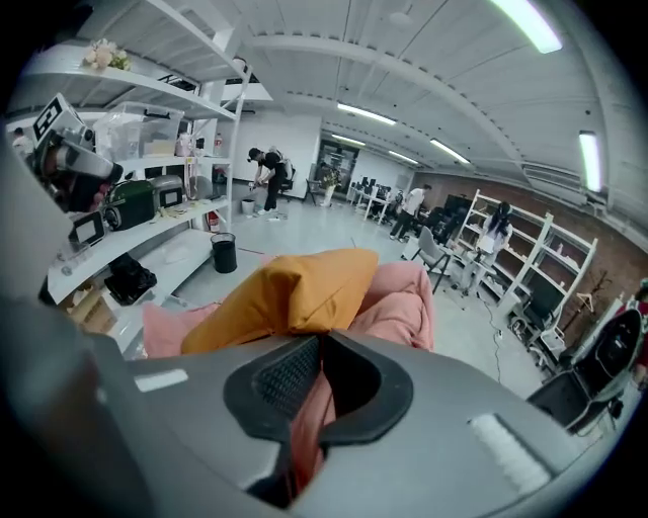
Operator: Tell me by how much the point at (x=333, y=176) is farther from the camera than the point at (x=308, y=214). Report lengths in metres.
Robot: That's about 1.02 m.
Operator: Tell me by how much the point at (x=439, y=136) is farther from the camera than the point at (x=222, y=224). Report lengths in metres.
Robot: That's about 0.89 m.
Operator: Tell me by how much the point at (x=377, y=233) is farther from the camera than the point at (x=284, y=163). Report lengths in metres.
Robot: That's about 0.90 m.
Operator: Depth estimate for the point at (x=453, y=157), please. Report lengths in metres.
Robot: 3.10 m from the camera.
